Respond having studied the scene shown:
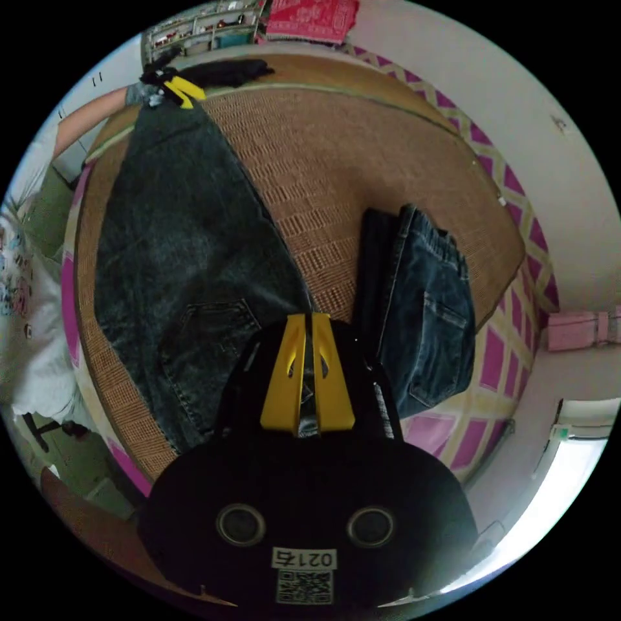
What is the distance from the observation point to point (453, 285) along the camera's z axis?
330 millimetres

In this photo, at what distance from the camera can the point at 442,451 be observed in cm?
37.9

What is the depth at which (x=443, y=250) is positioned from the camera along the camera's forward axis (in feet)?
1.032

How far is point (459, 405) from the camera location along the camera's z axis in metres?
0.405

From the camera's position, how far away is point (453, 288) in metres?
0.329

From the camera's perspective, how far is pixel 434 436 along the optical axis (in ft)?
1.226

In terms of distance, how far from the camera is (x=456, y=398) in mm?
401

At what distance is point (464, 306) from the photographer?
34.0 cm

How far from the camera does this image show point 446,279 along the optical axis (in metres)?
0.322
